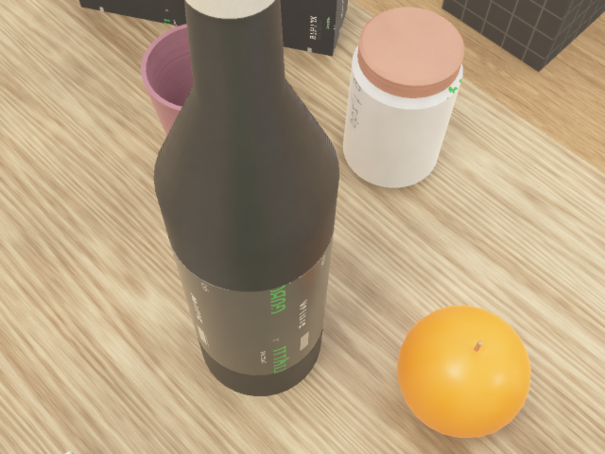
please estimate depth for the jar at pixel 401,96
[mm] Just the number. 432
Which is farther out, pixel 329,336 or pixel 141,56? pixel 141,56
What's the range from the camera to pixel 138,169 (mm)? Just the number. 523
